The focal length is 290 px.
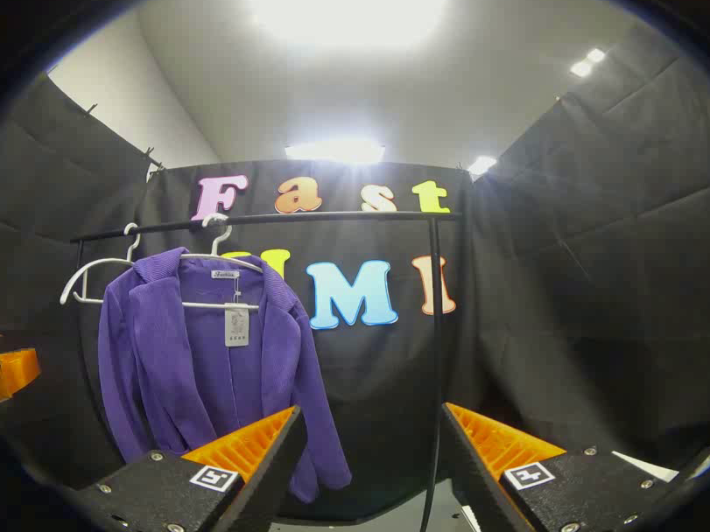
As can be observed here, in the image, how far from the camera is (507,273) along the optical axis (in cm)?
101.9

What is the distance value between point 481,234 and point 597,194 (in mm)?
737

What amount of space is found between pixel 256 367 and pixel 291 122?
107.39 inches

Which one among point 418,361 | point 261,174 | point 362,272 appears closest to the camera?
point 418,361

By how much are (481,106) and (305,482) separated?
121.44 inches

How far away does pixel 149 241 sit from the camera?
1.091 meters

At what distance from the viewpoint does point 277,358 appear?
1.535 ft

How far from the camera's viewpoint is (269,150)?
114.04 inches

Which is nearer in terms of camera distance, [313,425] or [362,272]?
[313,425]

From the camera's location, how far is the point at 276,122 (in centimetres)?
240.1

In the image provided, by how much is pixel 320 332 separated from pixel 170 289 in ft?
2.399

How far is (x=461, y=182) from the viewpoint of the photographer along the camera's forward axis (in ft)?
4.937

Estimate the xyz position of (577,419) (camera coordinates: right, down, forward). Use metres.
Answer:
(0.629, 0.490, 0.488)

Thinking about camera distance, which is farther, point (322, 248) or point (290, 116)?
point (290, 116)

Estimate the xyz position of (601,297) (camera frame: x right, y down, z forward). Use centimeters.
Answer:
(64.5, 8.2, 52.0)

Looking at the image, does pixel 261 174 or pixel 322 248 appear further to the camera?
pixel 261 174

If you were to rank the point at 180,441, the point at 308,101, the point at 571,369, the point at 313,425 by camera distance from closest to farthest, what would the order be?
1. the point at 180,441
2. the point at 313,425
3. the point at 571,369
4. the point at 308,101

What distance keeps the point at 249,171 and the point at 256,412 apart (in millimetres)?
1330

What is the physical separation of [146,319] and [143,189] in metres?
1.308

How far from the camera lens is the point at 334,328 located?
1064 millimetres

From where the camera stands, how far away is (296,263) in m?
1.191

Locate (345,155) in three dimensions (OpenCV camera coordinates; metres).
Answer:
(-0.122, -1.402, 2.915)

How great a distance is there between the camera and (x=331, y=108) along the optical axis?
7.410 ft
